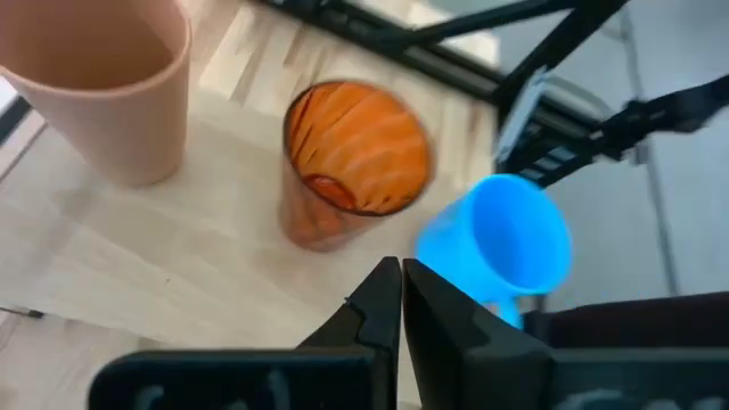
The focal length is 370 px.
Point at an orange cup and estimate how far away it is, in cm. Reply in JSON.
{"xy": [355, 141], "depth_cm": 25.1}
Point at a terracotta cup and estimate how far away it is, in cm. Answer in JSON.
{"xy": [95, 55], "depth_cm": 21.9}
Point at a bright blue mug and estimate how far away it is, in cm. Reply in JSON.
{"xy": [494, 243], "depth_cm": 32.7}
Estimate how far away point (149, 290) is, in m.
0.248
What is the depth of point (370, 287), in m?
0.084
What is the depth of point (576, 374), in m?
0.035
